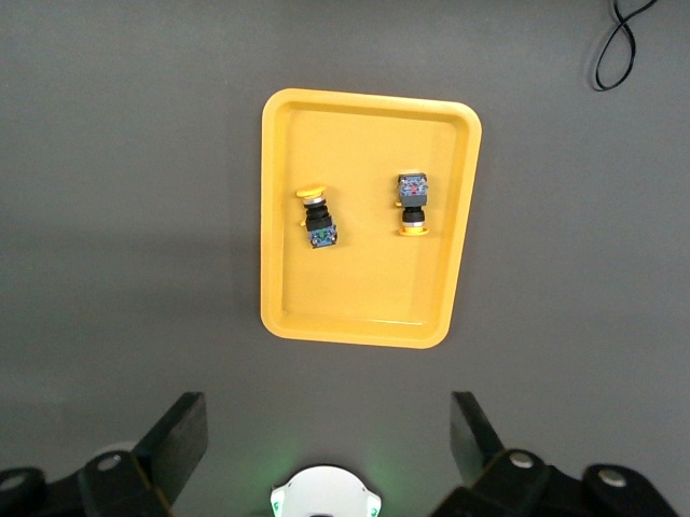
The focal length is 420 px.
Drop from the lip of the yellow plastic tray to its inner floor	1 in
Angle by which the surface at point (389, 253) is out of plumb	90°
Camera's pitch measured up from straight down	18°
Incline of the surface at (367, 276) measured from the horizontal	0°
